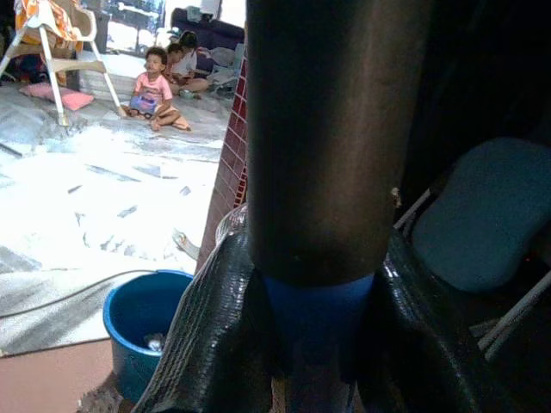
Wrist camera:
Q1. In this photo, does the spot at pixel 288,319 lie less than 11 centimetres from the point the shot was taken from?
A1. Yes

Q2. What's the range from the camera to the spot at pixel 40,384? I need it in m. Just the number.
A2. 0.840

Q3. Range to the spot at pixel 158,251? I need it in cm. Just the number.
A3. 136.2

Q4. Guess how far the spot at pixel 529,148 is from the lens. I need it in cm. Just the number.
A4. 92.7

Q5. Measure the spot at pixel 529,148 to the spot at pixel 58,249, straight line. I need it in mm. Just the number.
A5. 1499

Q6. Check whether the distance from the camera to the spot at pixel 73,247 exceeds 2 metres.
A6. No

